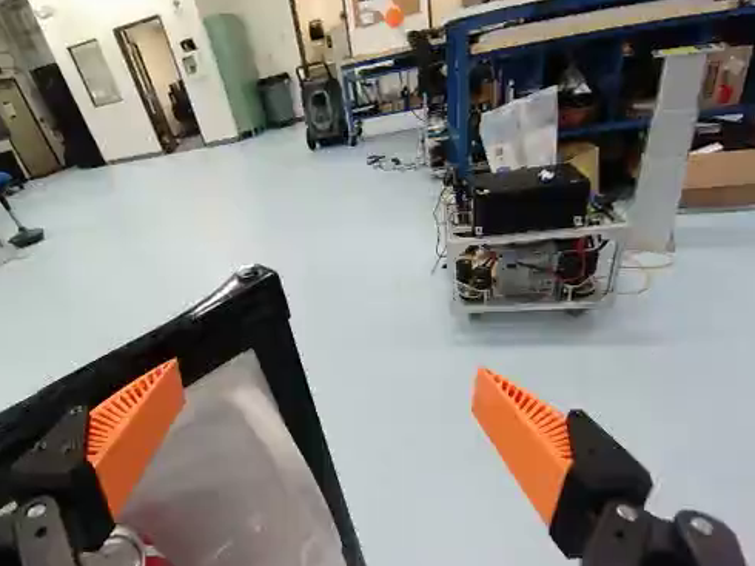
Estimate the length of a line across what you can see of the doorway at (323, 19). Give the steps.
Physical span ≈ 80.1 cm
Edges: (295, 25), (345, 16)
Span in pixels = √((345 − 295)² + (25 − 16)²) = 51 px
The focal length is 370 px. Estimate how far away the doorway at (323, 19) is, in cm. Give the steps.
Distance from the camera = focal length × physical span / span in pixels = 370 × 80.1 / 51 = 581.1 cm
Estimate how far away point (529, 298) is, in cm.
128.6
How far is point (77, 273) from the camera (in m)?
2.591
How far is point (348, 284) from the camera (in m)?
1.769
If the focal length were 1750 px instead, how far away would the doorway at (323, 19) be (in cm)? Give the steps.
Distance from the camera = focal length × physical span / span in pixels = 1750 × 80.1 / 51 = 2748.5 cm
